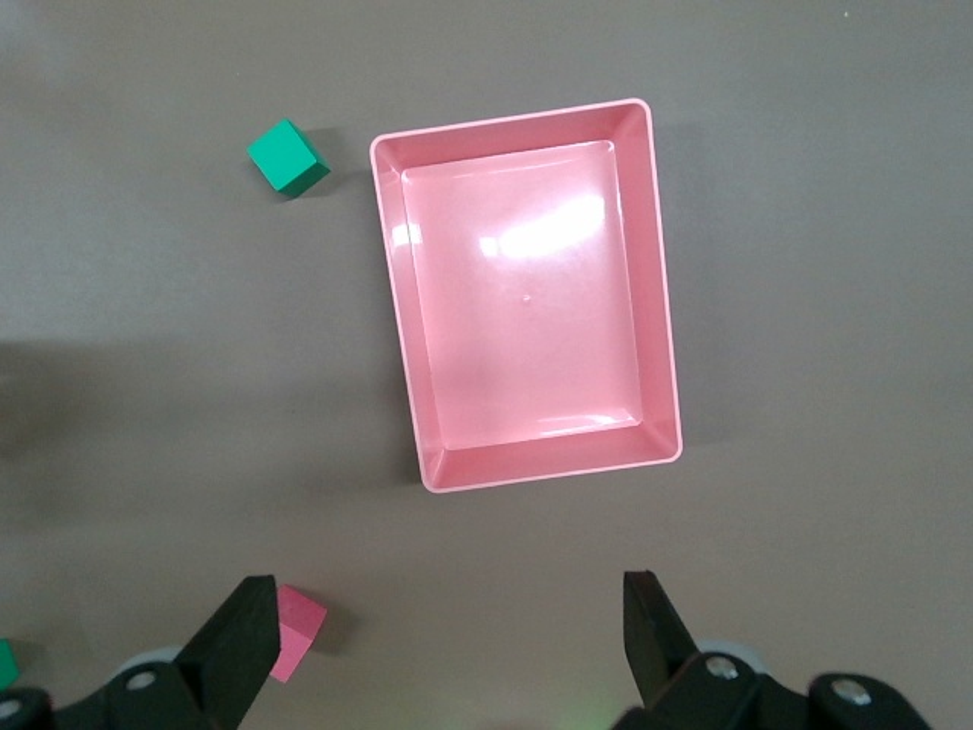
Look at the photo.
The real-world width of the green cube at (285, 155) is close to 0.053 meters.
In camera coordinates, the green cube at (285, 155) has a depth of 0.546 meters.
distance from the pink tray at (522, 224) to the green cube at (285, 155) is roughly 0.236 meters
